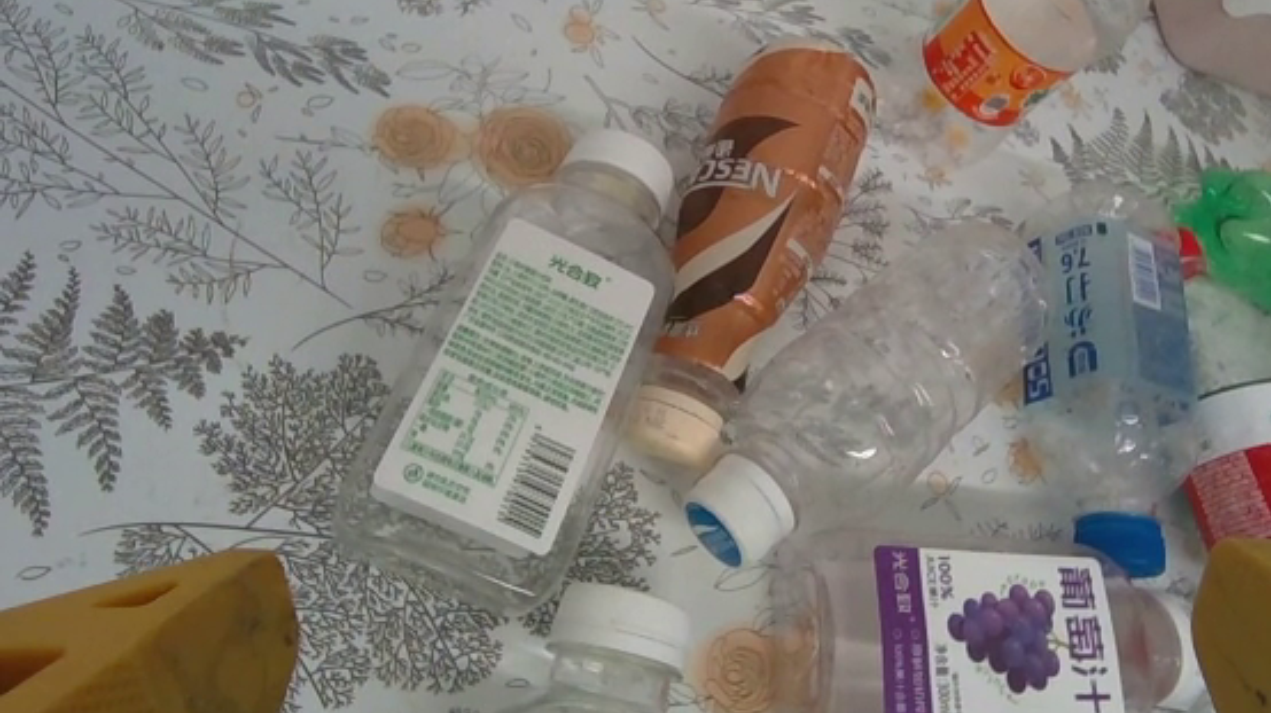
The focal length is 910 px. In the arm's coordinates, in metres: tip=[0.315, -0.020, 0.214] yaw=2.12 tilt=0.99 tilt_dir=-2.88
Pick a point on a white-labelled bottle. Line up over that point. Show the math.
White-labelled bottle: pixel (471, 484)
Spot straight below the gripper: (469, 683)
Error right in the picture: about -0.011 m
Error up in the picture: about 0.048 m
Picture right, in the arm's axes = (cos(yaw), sin(yaw)) = (cos(2.12), sin(2.12)) = (-0.522, 0.853)
Picture up, in the arm's axes = (-sin(yaw), cos(yaw)) = (-0.853, -0.522)
Move = error right * picture right + error up * picture up = -0.011 * (-0.522, 0.853) + 0.048 * (-0.853, -0.522) = (-0.035, -0.034) m
Goal = tip + move = (0.315, -0.020) + (-0.035, -0.034) = (0.280, -0.054) m
Length of the move = sqrt((-0.035)^2 + (-0.034)^2) = 0.049 m
Already lined up (within 0.02 m)? 0.049 >= 0.02, so no
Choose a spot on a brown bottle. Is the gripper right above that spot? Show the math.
Brown bottle: pixel (783, 150)
Spot straight below the gripper: (469, 683)
Error right in the picture: about 0.081 m
Error up in the picture: about 0.171 m
Picture right, in the arm's axes = (cos(yaw), sin(yaw)) = (cos(2.12), sin(2.12)) = (-0.522, 0.853)
Picture up, in the arm's axes = (-sin(yaw), cos(yaw)) = (-0.853, -0.522)
Move = error right * picture right + error up * picture up = 0.081 * (-0.522, 0.853) + 0.171 * (-0.853, -0.522) = (-0.188, -0.020) m
Goal = tip + move = (0.315, -0.020) + (-0.188, -0.020) = (0.127, -0.040) m
Length of the move = sqrt((-0.188)^2 + (-0.020)^2) = 0.189 m
Lined up (within 0.02 m)? 0.189 >= 0.02, so no
